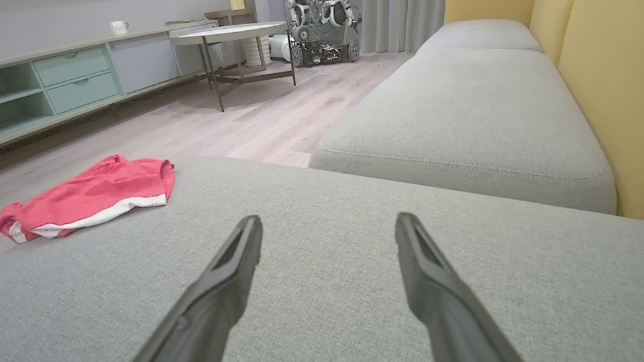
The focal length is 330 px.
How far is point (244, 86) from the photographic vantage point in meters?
2.841

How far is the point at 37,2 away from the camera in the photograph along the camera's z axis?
1.937 m

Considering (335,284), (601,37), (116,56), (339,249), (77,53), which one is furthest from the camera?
(116,56)

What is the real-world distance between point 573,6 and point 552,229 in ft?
4.201

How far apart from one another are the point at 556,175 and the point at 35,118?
2.359 meters

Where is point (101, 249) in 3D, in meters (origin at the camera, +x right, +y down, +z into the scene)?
(-0.267, 0.083, 0.393)

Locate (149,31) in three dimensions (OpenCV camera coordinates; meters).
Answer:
(-1.166, -1.007, 2.264)

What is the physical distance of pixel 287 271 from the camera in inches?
12.58

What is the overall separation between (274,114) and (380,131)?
1.475 meters

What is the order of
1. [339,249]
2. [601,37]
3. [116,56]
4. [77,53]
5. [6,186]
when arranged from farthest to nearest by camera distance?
1. [116,56]
2. [77,53]
3. [6,186]
4. [601,37]
5. [339,249]

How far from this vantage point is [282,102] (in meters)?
2.280

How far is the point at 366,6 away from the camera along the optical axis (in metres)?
3.592

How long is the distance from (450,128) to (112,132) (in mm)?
2094

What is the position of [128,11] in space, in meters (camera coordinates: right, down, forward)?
(-1.425, -1.247, 2.463)

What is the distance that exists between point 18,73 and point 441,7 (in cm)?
341.8

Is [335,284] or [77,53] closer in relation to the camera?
[335,284]

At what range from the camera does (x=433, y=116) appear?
2.325 feet

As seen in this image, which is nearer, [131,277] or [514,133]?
[131,277]

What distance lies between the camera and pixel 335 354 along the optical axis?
0.239 meters

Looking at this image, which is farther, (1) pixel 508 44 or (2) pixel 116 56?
(2) pixel 116 56

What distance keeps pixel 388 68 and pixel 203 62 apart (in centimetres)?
155.4

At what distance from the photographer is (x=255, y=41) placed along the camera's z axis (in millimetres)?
3275

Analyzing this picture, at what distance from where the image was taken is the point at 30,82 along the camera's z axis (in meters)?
1.742
